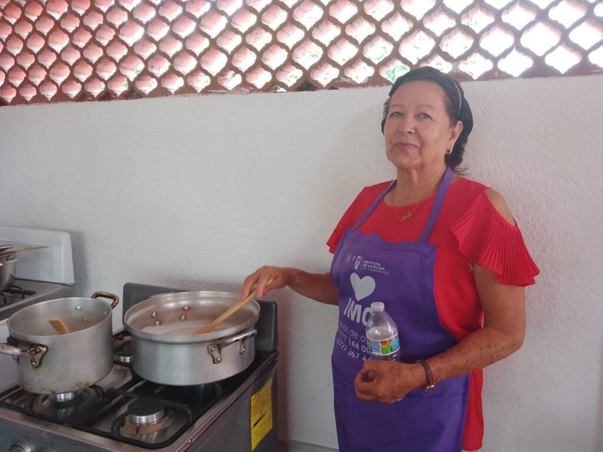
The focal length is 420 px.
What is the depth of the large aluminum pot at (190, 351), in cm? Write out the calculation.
Edges: (123, 319), (258, 319)
Physical span across the view ≈ 29.7 cm
Apparent span = 258 - 123 = 135 px
Depth = focal length * physical span / apparent span = 420 * 29.7 / 135 = 92.4 cm
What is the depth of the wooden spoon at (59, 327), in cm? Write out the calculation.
Edges: (52, 318), (65, 334)
Physical span across the view ≈ 4.5 cm
Apparent span = sqrt((65 - 52)^2 + (334 - 318)^2) = 21 px
Depth = focal length * physical span / apparent span = 420 * 4.5 / 21 = 90.0 cm
